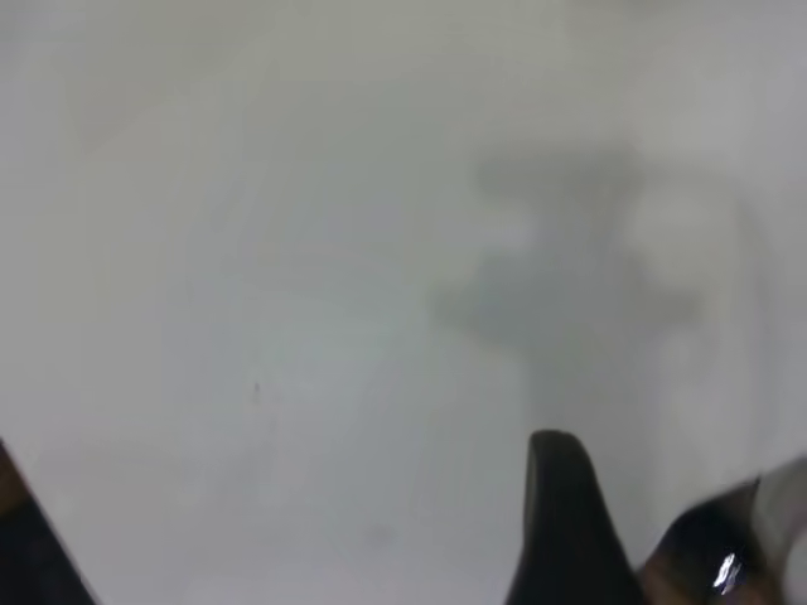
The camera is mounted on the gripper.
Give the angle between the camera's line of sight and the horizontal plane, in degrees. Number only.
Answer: 73
